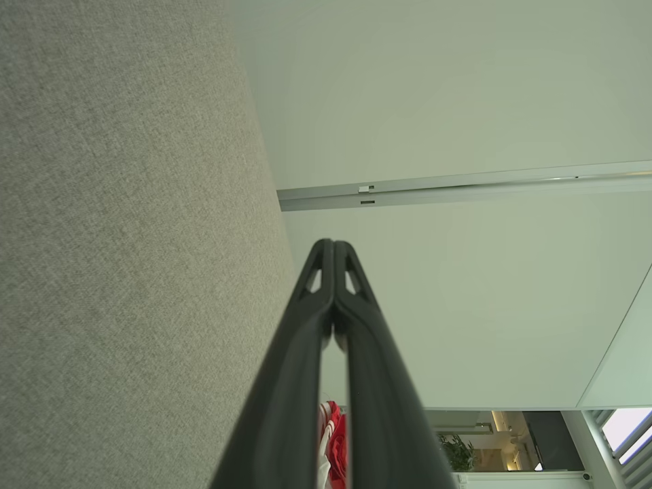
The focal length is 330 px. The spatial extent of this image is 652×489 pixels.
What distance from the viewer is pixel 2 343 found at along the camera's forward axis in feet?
0.333

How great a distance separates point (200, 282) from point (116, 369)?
0.077 metres

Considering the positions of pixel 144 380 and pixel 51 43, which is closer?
pixel 51 43

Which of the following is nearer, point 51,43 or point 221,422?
point 51,43

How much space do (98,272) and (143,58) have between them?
0.366ft

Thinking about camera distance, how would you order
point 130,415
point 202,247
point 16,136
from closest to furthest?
1. point 16,136
2. point 130,415
3. point 202,247

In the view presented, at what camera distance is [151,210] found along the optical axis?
0.168 meters

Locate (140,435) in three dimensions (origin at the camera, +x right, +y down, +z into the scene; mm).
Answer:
(-90, 92, 158)

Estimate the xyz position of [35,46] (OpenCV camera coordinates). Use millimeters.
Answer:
(-103, -70, 109)

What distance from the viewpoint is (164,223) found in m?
0.178

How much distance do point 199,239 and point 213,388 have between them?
0.103 metres

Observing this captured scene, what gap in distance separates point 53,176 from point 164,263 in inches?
2.81

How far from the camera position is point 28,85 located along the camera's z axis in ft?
0.352

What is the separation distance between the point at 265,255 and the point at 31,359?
9.73 inches

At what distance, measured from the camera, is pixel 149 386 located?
0.165 metres

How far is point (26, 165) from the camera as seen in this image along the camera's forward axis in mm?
107

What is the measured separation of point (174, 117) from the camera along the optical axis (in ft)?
0.623

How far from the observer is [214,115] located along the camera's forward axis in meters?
0.239

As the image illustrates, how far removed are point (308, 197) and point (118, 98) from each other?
0.616 metres

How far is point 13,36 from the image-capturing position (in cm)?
10.1

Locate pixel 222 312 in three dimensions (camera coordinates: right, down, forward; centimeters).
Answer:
(-7.5, 5.0, 24.2)

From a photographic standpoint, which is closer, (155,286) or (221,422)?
(155,286)

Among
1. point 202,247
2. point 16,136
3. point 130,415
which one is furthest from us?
point 202,247
